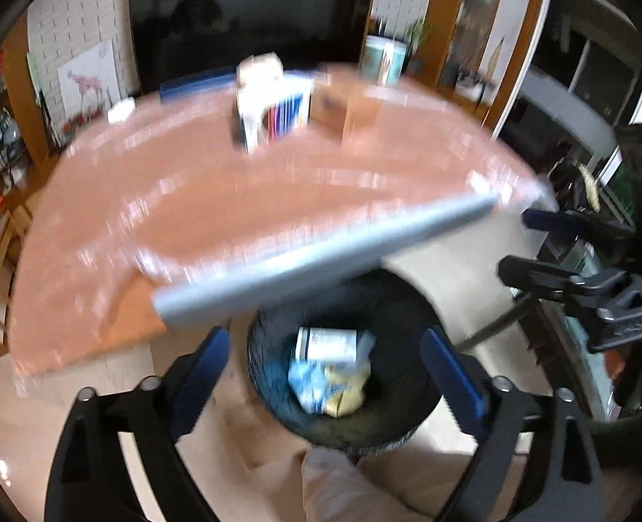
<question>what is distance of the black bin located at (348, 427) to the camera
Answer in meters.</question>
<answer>0.304 meters</answer>
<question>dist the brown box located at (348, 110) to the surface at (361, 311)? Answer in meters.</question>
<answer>0.296 meters</answer>
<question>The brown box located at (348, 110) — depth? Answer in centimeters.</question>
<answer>22.0 centimeters</answer>
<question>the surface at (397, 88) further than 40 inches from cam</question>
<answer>no</answer>
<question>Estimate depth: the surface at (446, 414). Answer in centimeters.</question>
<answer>79.7 centimeters</answer>
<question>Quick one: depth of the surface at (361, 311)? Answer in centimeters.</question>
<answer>40.6 centimeters</answer>
